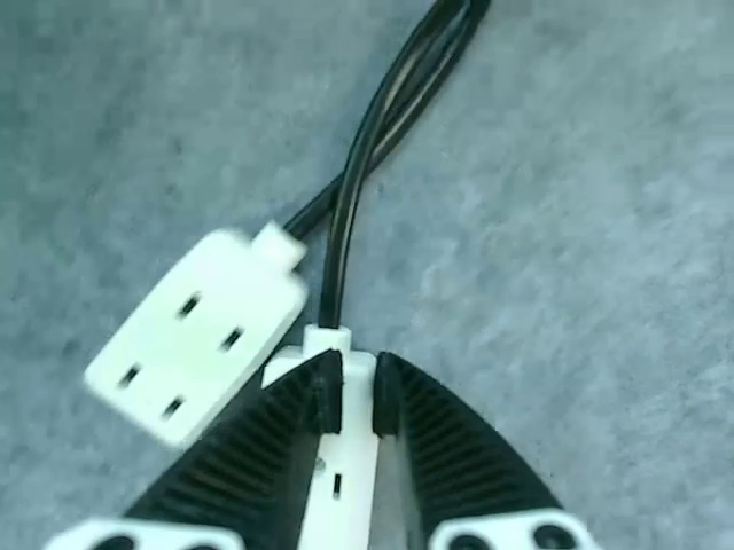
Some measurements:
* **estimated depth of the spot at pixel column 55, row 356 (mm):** 166
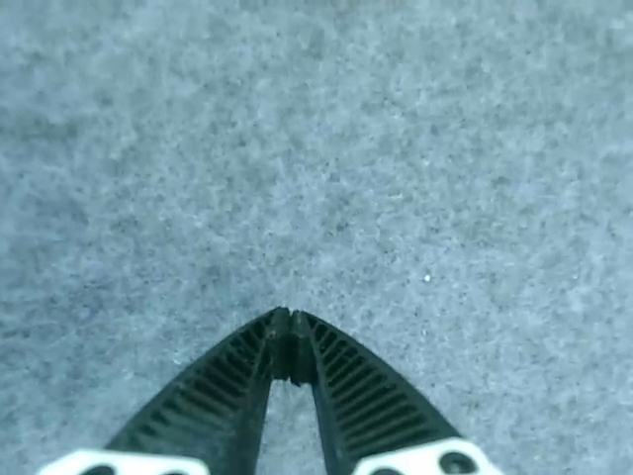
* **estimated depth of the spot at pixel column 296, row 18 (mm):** 175
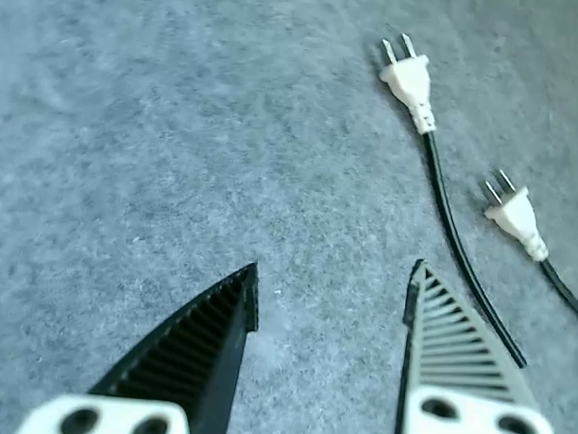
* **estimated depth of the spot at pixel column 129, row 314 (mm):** 179
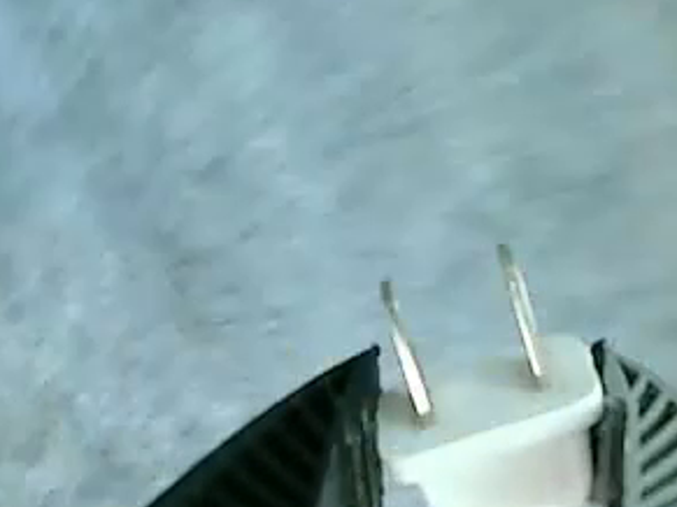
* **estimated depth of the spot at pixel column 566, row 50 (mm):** 182
